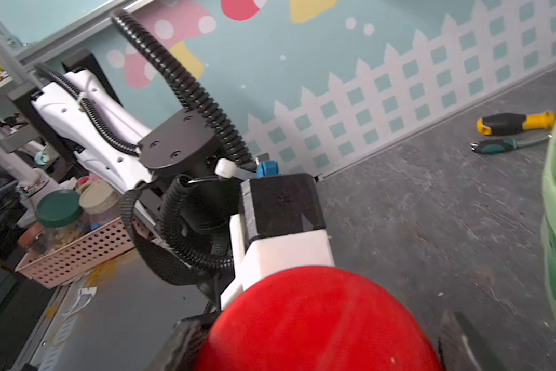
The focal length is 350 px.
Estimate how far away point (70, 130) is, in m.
0.352
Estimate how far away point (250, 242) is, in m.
0.135
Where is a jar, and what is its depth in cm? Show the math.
Position in the image: (57, 212)
Edges: (52, 192), (69, 242)
Span in pixels = √((69 - 52)² + (242 - 192)²) = 53 px
Actual span ≈ 10.6 cm
Depth = focal length × actual span / span in pixels = 350 × 10.6 / 53 = 70.0 cm
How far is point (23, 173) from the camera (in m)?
1.078
